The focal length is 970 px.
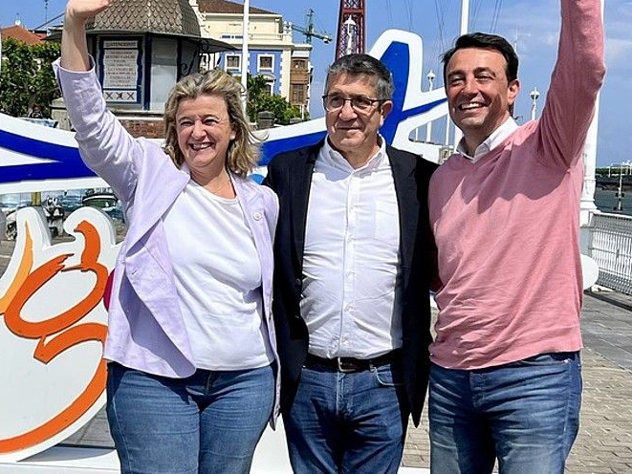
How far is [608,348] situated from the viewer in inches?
353

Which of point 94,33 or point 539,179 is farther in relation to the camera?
point 94,33

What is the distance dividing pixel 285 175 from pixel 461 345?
0.65 metres

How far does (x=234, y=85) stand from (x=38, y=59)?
6148cm

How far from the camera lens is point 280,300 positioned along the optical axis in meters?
2.60

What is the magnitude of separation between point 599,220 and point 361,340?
11.8m

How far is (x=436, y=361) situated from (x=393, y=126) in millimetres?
1721

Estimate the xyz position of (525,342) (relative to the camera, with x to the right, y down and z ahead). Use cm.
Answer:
(52, 26, 246)

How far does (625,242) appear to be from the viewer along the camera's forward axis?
12576mm

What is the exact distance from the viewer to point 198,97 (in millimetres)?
2563

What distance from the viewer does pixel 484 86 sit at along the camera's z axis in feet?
8.34

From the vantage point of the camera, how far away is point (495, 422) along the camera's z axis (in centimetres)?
251

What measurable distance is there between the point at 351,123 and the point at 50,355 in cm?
202

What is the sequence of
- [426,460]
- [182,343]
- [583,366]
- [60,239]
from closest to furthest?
1. [182,343]
2. [426,460]
3. [583,366]
4. [60,239]

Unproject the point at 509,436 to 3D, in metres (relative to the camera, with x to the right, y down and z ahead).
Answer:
(0.49, 0.50, 2.50)

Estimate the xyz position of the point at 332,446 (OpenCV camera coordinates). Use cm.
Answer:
(4, 56, 263)

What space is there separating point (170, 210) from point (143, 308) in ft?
0.86

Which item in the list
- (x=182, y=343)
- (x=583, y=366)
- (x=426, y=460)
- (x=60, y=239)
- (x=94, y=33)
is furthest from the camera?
(x=60, y=239)

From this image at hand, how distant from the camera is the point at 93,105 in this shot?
8.26ft

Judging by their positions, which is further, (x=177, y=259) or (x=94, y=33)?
(x=94, y=33)

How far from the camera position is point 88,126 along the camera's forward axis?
8.23ft

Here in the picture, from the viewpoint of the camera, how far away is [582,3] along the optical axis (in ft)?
7.66

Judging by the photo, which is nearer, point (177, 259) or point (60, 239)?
point (177, 259)
